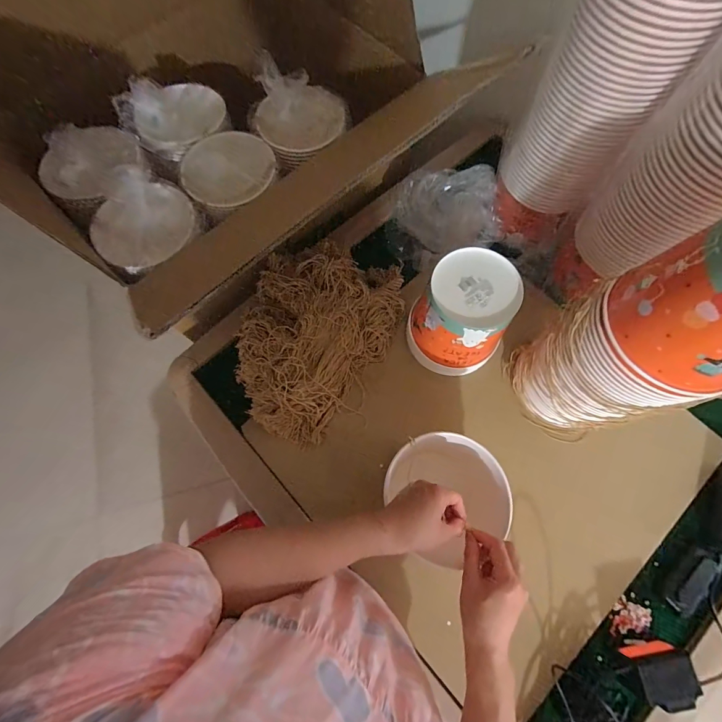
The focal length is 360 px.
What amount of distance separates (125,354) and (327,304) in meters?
1.395

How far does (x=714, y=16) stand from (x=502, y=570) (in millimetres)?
607

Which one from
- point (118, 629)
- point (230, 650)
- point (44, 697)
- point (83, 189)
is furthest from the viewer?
point (83, 189)

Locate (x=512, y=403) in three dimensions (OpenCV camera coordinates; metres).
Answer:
(0.260, 0.074, 0.611)

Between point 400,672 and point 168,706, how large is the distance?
0.264m

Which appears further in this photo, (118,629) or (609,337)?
(609,337)

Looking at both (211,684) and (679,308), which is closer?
(211,684)

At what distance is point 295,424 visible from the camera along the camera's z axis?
58.9 cm

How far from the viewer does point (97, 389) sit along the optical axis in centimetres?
155.5

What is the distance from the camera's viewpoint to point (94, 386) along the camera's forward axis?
1530 millimetres

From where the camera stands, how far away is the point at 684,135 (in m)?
0.396

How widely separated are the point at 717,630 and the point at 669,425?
0.976 ft

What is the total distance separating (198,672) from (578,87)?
686 millimetres

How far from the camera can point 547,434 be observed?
593 millimetres

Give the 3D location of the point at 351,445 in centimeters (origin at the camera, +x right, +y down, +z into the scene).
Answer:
(-1.7, 14.8, 61.9)

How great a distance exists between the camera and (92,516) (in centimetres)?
140.3

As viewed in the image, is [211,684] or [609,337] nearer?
[211,684]

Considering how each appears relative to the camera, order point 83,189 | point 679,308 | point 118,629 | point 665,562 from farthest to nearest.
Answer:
point 83,189 → point 665,562 → point 679,308 → point 118,629

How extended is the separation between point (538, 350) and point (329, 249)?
408 mm

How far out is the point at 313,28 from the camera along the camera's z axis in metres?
0.551

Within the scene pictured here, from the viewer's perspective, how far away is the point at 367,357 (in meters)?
0.631

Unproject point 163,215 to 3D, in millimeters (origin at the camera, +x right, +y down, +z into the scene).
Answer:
(-321, -238, 581)

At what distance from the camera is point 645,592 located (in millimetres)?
541
